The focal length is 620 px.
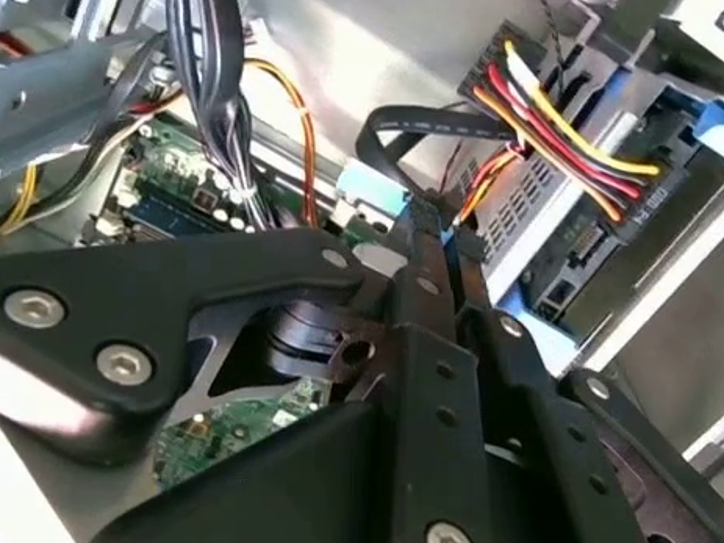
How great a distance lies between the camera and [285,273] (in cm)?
10.3

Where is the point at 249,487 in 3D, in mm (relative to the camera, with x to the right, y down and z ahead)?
(-12, 24, 67)

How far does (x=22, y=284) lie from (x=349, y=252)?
0.060m

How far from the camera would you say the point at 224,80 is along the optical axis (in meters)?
0.197

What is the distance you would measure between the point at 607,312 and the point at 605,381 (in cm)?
7.1

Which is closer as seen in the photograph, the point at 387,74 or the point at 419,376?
the point at 419,376

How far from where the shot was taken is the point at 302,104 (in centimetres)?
29.5

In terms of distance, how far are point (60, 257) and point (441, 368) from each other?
0.055m

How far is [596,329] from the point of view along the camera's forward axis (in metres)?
0.188

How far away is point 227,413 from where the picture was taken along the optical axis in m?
0.382

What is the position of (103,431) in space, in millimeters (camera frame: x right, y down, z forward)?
(-28, 17, 66)

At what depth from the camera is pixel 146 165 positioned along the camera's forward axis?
1.040 ft

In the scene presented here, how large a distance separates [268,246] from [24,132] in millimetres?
129

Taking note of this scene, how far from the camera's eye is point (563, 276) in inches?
7.09

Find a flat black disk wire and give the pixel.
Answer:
[390, 122]

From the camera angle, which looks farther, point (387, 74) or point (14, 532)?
point (387, 74)

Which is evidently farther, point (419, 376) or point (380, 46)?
point (380, 46)

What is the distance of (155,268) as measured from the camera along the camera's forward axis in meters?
0.089
